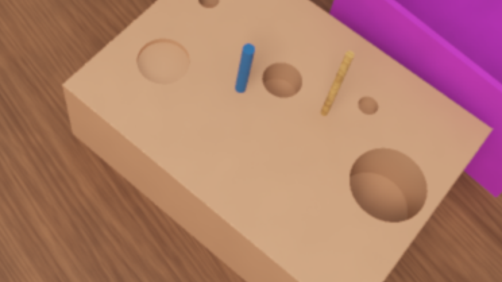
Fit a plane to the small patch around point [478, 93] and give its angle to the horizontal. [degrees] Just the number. 90
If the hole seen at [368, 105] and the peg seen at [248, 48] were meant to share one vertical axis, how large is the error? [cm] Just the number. 7.0
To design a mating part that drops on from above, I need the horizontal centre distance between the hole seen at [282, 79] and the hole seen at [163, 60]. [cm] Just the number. 6.6
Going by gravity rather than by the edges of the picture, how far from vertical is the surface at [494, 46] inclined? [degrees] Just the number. 90
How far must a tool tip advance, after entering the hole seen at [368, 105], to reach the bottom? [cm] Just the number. 0.9
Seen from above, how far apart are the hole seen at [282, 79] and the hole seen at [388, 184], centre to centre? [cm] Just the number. 7.9
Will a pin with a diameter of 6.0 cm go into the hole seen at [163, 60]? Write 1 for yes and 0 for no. 0
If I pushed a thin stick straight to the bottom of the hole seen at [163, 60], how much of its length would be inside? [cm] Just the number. 0.4
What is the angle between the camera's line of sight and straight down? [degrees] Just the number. 26
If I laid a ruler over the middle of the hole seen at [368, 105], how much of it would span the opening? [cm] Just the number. 1.1
